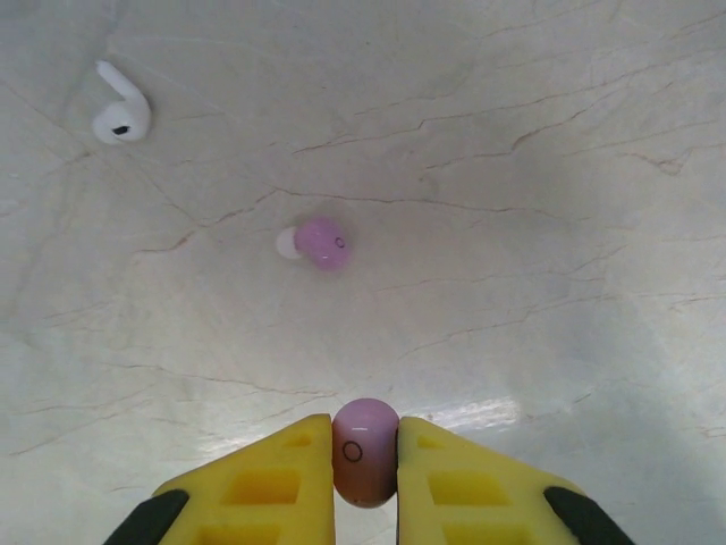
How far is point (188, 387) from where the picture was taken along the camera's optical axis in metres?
0.192

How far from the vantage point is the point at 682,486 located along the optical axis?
172 millimetres

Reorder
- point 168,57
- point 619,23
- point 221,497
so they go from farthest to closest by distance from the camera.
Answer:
point 168,57 > point 619,23 > point 221,497

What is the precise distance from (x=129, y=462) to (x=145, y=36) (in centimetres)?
18.2

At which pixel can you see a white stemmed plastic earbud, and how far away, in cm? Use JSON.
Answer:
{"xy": [120, 114], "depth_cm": 16.7}

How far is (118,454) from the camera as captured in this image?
20.1 cm

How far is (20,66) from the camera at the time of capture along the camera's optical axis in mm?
182

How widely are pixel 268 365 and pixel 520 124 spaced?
0.136 m

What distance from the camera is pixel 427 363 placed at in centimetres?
17.8

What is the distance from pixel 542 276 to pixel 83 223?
189mm

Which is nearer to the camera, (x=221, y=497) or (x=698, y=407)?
(x=221, y=497)

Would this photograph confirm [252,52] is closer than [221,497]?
No

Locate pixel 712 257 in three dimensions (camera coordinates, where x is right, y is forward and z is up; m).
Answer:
(0.129, 0.160, 0.006)

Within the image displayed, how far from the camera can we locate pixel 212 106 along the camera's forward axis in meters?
0.175

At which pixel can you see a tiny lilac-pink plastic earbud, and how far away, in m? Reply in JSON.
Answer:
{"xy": [364, 453], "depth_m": 0.083}

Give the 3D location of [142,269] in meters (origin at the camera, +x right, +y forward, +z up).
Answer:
(-0.091, 0.188, 0.002)

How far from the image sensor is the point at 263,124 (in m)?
0.173

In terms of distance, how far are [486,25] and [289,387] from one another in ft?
0.519

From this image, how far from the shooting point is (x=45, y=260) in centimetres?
19.3
